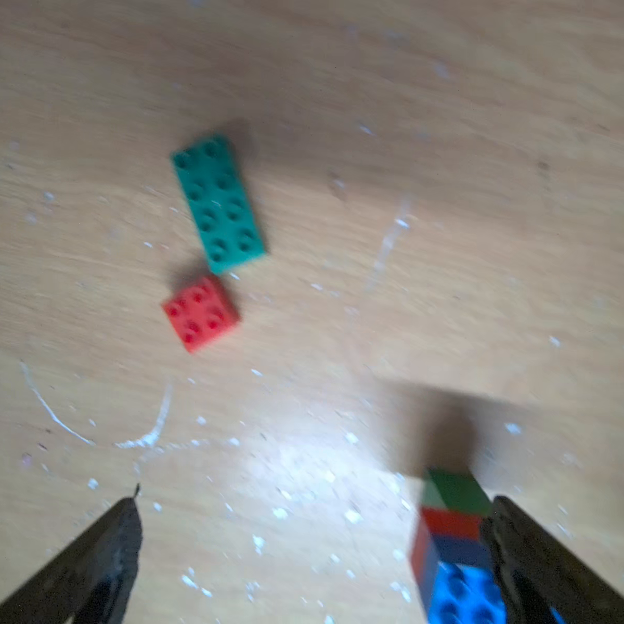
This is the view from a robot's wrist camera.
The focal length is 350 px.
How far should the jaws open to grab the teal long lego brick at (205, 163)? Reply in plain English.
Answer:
My estimate is 0.032 meters.
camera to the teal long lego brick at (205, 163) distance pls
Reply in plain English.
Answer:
Approximately 0.189 meters.
